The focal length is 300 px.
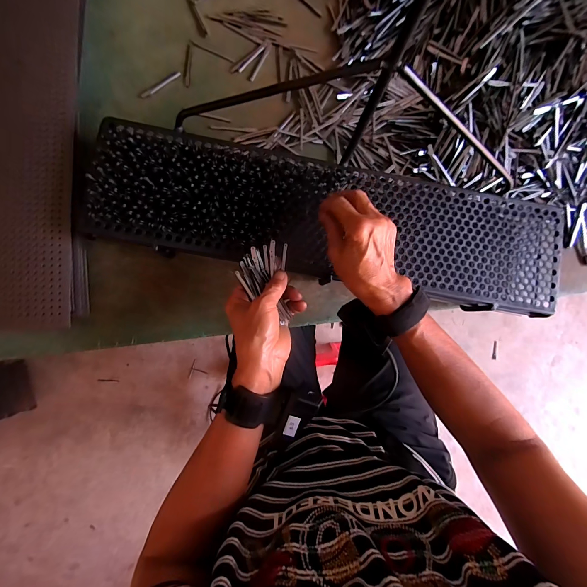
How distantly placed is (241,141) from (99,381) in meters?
0.89

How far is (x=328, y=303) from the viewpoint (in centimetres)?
43.5

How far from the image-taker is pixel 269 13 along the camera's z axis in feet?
1.50

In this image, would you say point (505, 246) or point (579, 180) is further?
point (579, 180)

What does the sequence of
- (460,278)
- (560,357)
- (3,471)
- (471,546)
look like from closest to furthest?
(471,546) < (460,278) < (3,471) < (560,357)

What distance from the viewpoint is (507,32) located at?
389mm

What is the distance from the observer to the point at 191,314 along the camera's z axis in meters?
0.42

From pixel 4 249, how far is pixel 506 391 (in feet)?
4.41

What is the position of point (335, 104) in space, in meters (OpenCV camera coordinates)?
(0.064, -0.287, 0.451)

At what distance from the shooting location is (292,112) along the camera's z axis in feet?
1.48

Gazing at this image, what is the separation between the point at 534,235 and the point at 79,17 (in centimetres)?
68.3

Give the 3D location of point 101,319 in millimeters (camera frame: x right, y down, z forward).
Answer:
(-259, 35, 399)

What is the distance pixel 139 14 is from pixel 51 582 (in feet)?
4.68

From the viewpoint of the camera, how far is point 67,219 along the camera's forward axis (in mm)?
387

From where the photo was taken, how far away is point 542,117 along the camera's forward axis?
0.40m

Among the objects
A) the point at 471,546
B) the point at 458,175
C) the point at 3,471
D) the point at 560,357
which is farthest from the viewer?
the point at 560,357

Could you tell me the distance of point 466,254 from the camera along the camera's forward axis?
1.257 feet

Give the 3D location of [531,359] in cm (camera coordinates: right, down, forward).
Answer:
(84.5, 23.5, 105.2)

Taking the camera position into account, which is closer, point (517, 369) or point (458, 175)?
point (458, 175)

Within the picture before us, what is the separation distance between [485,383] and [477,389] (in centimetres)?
1.1

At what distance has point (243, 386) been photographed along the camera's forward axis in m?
0.28

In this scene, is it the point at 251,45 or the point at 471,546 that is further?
the point at 251,45

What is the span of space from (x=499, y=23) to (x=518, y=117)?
0.396 ft
